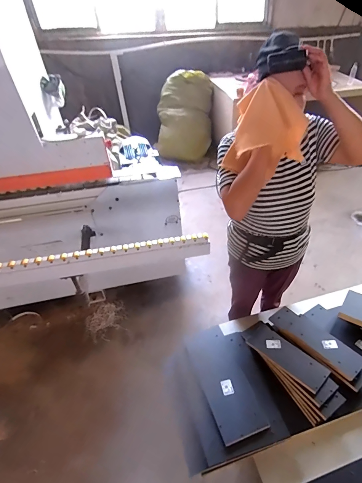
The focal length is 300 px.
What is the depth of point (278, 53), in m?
0.845
